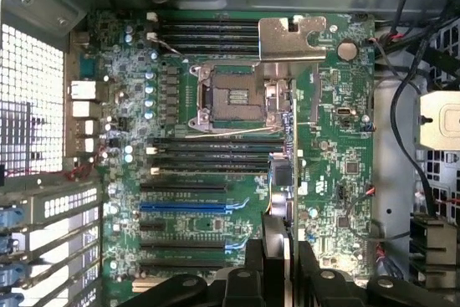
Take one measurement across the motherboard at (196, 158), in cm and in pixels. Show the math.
True span ~ 28.7 cm
Edge pixels: (97, 158), (371, 158)
Span in pixels = 371 - 97 = 274 px
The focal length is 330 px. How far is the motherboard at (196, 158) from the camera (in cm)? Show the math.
Depth = focal length * true span / span in pixels = 330 * 28.7 / 274 = 34.6 cm
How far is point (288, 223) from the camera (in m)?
0.145
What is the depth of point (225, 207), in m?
0.336
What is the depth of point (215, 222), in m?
0.346
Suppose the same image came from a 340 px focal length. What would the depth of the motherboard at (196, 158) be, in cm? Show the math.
Depth = focal length * true span / span in pixels = 340 * 28.7 / 274 = 35.6 cm
